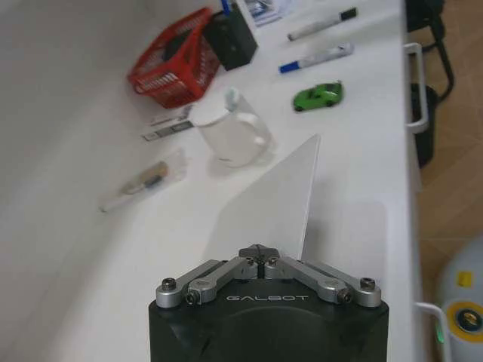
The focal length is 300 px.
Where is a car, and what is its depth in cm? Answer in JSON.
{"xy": [317, 95], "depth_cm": 50.8}
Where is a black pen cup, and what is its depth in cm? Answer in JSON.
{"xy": [232, 41], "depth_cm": 73.0}
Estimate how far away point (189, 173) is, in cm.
60.5
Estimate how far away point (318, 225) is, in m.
0.360
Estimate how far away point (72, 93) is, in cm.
64.9
